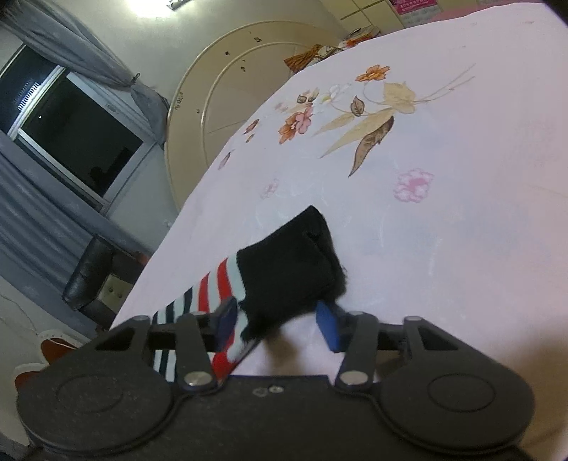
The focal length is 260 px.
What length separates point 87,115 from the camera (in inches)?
47.79

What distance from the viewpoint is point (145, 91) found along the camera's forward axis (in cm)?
123.5

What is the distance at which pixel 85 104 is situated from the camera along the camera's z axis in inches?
46.63

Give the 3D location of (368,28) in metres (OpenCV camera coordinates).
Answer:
(0.778, -1.855, 1.632)

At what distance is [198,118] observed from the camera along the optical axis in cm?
146.3

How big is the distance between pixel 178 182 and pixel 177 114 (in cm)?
43.7

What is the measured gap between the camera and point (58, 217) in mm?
1135

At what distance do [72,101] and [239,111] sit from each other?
3.824 feet

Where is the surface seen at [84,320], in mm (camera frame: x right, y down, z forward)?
(-1239, 503, 1286)

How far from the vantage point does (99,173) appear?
1346 millimetres

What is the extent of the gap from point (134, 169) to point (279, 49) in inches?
52.96

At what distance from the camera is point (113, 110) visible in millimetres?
1276

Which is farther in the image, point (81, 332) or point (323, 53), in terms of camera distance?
point (323, 53)

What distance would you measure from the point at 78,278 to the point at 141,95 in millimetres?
1113

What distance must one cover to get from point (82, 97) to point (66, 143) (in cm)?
32.2

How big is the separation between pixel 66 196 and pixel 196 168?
2.756ft

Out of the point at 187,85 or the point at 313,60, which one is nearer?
the point at 187,85

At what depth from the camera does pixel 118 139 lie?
1.371 meters

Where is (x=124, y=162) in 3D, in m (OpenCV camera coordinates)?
(-0.987, -0.508, 1.420)

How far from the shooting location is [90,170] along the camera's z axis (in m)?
1.309
